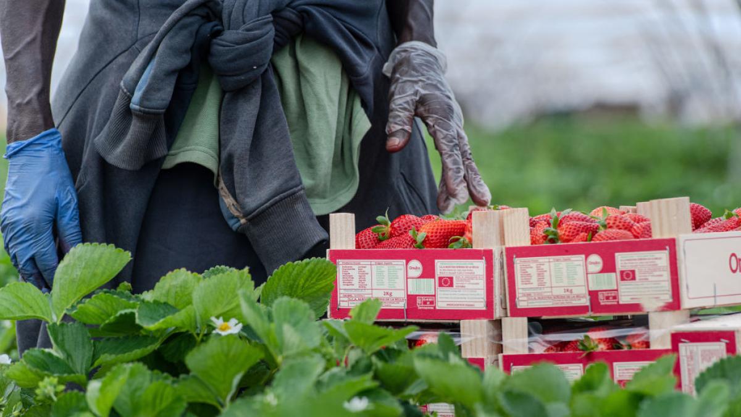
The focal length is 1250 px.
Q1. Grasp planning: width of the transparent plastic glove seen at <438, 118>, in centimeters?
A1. 10.9 cm

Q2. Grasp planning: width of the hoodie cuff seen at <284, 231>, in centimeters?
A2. 8.5 cm

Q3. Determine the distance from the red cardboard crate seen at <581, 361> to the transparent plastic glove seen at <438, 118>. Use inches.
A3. 20.3 in

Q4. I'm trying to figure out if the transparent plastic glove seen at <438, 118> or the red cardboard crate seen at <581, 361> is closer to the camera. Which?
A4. The red cardboard crate

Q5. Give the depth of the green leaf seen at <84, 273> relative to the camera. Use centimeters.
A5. 110.4 cm

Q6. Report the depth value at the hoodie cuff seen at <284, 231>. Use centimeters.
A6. 154.7 cm

